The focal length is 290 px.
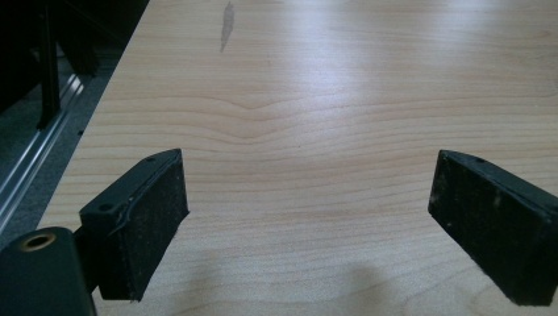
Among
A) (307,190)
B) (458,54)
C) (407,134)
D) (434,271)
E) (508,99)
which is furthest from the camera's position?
(458,54)

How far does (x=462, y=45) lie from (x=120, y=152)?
1.030 feet

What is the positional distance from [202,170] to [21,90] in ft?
4.278

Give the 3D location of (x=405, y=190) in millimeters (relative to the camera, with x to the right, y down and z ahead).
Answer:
(73, 19, 165)

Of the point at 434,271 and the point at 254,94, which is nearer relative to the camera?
the point at 434,271

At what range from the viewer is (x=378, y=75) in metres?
0.239

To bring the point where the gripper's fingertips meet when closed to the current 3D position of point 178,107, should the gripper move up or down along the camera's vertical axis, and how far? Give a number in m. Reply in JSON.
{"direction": "up", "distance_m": 0.044}

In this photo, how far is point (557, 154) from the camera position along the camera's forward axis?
0.186 meters

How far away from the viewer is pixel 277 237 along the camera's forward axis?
144 millimetres

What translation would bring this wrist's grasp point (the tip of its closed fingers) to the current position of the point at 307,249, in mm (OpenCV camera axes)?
(4, 37, 27)

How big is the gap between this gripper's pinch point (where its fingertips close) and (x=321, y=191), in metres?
0.053

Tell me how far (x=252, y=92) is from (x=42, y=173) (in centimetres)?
123.6

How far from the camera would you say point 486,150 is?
0.187 m

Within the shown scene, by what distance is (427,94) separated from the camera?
0.225 m

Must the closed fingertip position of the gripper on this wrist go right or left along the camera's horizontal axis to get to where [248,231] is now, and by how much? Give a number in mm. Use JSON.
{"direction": "left", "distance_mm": 25}

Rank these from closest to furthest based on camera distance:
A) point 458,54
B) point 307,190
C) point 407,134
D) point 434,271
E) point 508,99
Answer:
point 434,271
point 307,190
point 407,134
point 508,99
point 458,54

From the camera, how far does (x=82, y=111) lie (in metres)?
1.322

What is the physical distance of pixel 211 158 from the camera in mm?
176

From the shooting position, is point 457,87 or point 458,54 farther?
point 458,54

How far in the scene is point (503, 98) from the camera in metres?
0.224

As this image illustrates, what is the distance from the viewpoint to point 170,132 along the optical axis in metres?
0.189

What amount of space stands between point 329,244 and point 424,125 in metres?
0.117

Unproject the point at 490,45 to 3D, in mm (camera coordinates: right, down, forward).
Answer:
(207, -111, 278)

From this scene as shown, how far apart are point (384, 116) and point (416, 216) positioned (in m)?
0.081

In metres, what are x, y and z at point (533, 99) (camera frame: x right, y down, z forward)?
(0.202, -0.047, 0.225)

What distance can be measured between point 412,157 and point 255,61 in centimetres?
15.0
